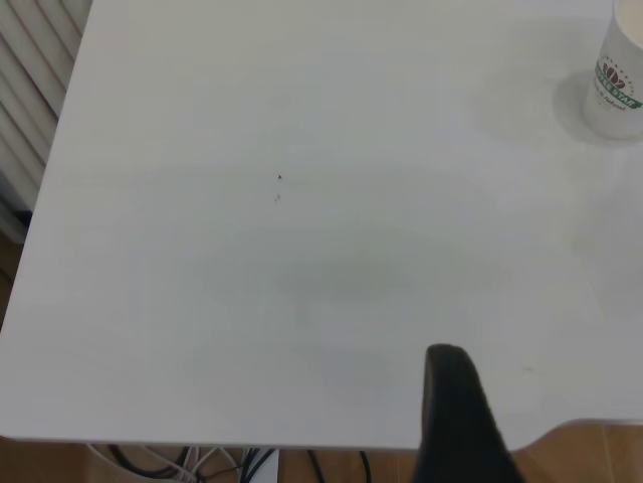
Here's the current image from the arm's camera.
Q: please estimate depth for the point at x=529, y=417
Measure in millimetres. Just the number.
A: 471
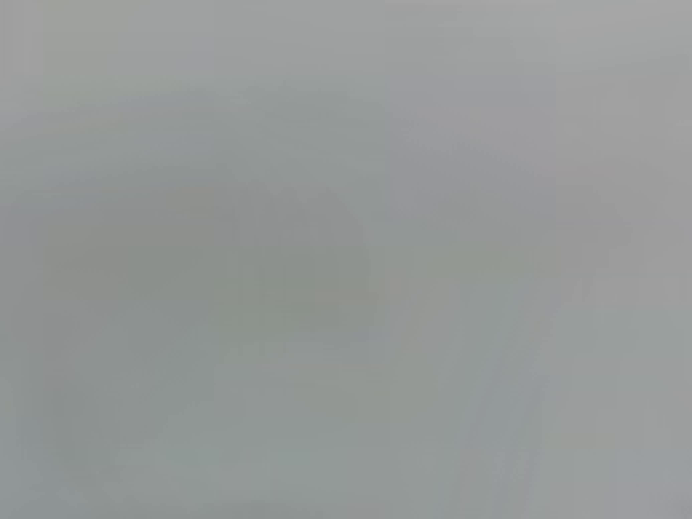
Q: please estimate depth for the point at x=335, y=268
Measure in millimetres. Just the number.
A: 510
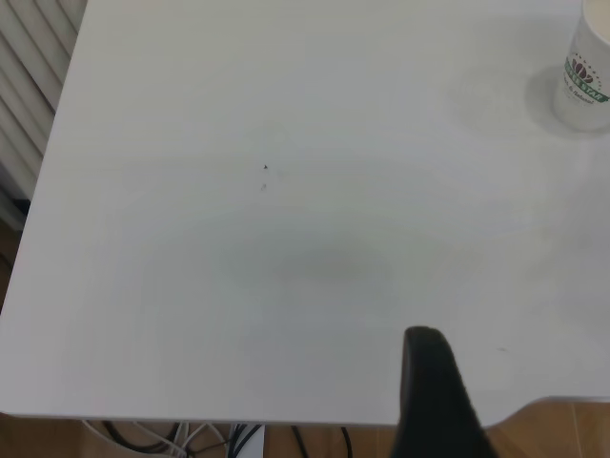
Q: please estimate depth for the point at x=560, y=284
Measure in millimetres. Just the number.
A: 508
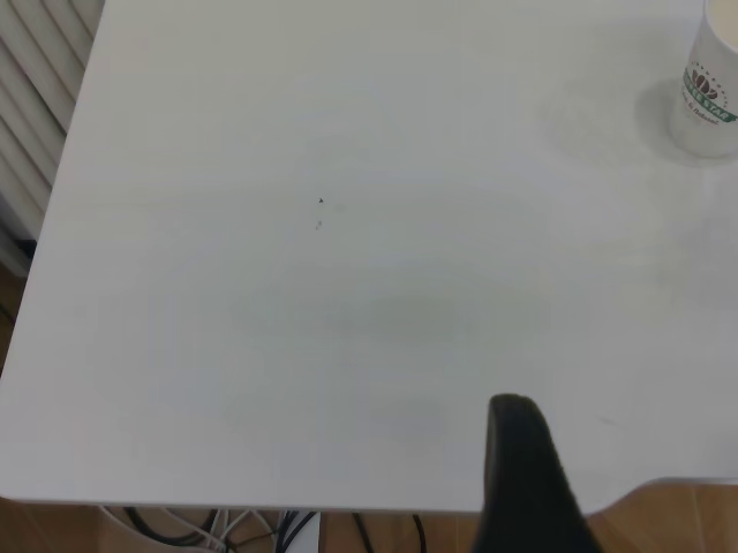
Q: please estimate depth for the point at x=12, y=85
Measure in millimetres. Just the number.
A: 1019
